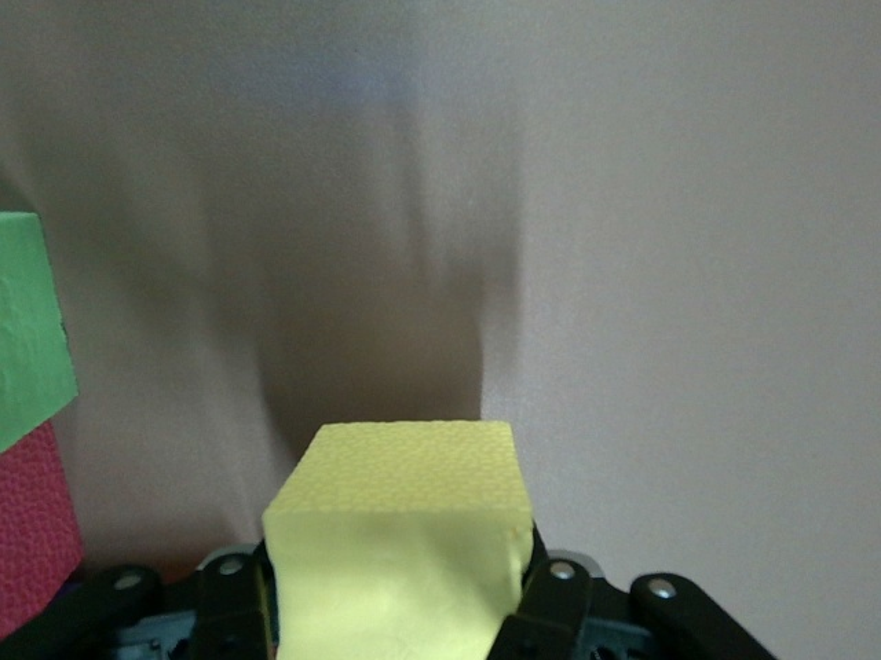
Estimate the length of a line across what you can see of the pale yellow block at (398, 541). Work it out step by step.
Real size ~ 5.8 cm
Edge pixels: (266, 541), (532, 541)
Apparent size = 532 - 266 = 266 px
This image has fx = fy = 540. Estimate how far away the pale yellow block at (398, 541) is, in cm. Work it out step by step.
Distance = focal length * real size / apparent size = 540 * 5.8 / 266 = 11.8 cm
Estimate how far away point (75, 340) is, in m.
0.170
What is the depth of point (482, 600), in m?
0.118
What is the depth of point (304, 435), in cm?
19.0
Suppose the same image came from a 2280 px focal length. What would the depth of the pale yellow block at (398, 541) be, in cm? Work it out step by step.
Distance = focal length * real size / apparent size = 2280 * 5.8 / 266 = 49.7 cm
